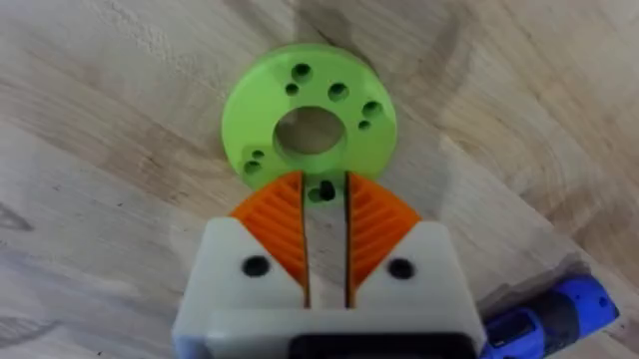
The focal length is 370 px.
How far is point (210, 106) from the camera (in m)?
0.193
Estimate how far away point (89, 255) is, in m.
0.246
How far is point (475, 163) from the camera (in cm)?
22.4
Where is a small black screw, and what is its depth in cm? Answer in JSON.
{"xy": [256, 265], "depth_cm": 14.3}
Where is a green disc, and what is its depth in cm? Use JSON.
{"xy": [307, 75], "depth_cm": 17.2}
